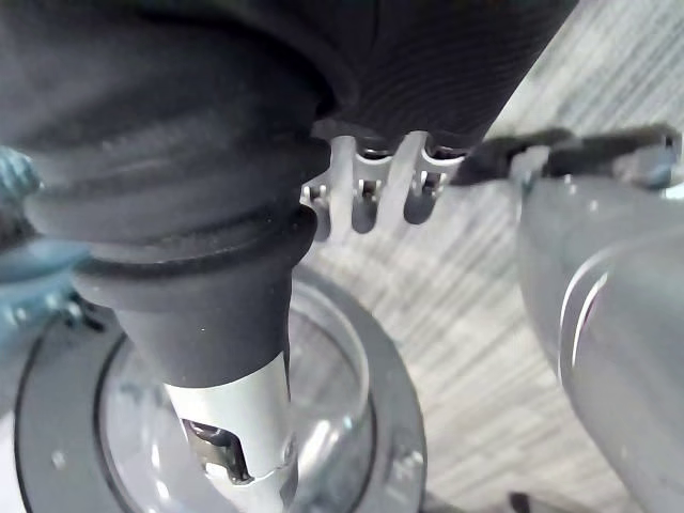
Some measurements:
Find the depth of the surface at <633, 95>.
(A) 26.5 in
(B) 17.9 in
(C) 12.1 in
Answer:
(B) 17.9 in
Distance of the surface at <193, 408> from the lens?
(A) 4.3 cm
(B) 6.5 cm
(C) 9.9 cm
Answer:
(B) 6.5 cm
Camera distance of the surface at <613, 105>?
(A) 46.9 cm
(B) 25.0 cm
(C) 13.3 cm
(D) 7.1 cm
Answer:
(A) 46.9 cm
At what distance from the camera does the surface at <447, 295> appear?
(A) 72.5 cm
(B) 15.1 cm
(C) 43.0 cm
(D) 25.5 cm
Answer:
(A) 72.5 cm
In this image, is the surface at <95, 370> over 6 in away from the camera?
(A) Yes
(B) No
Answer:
(A) Yes
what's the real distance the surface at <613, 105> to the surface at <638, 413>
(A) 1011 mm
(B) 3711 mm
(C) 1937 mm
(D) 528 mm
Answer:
(D) 528 mm
